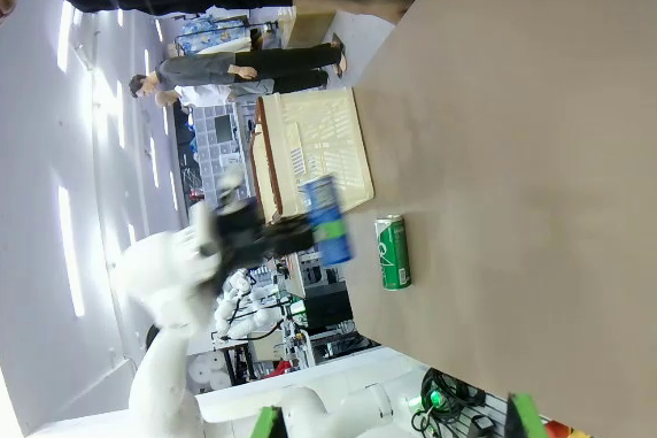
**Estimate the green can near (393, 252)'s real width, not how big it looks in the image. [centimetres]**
Maybe 5.3 centimetres.

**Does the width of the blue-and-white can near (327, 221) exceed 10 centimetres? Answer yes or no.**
No.

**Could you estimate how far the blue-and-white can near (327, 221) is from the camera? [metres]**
Looks like 0.582 metres.

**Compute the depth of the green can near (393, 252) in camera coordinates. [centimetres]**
Estimated at 72.3 centimetres.

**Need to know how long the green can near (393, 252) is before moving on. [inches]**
5.3 inches.

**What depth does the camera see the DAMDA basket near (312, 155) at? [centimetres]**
Somewhere near 79.4 centimetres.

